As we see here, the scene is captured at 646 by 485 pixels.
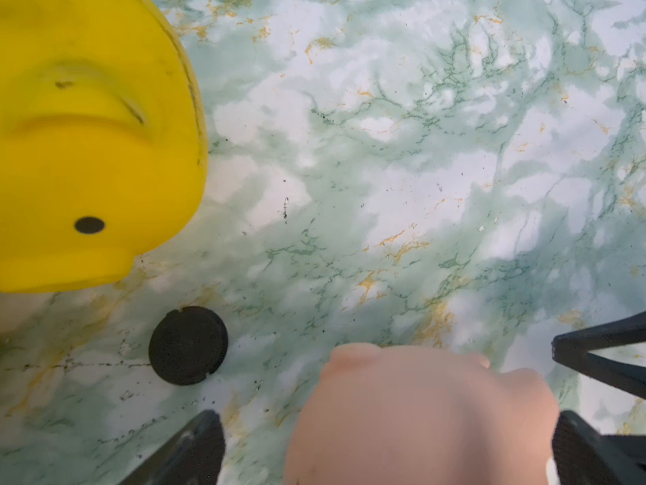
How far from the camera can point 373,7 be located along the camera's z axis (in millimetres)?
240

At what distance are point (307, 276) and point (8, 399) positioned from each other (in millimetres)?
138

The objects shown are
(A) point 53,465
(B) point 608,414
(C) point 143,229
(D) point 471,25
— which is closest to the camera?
(C) point 143,229

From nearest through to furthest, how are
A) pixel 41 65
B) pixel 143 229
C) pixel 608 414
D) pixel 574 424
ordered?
pixel 574 424
pixel 41 65
pixel 143 229
pixel 608 414

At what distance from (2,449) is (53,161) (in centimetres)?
13.9

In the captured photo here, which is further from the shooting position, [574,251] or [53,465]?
[574,251]

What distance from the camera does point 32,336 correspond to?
0.184 metres

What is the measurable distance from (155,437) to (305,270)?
4.00 inches

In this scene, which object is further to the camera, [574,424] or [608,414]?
[608,414]

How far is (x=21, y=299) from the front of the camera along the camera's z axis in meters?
0.187

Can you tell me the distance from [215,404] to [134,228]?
9.7 centimetres

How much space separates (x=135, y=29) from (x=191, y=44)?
0.106 meters

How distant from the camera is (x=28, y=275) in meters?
0.129

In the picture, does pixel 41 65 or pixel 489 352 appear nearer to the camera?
pixel 41 65

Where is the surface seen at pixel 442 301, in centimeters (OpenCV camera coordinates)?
(7.6, 3.4, 20.6)

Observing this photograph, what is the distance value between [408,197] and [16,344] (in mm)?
208

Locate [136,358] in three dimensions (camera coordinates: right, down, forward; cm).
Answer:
(-8.8, 5.3, 18.6)

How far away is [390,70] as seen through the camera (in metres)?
0.232

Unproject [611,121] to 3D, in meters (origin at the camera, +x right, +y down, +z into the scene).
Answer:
(0.239, -0.094, 0.248)

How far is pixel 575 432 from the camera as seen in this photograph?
0.075 metres

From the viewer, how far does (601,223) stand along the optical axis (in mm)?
229

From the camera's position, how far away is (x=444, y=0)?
0.249m

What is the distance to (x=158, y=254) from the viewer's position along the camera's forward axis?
7.71 inches
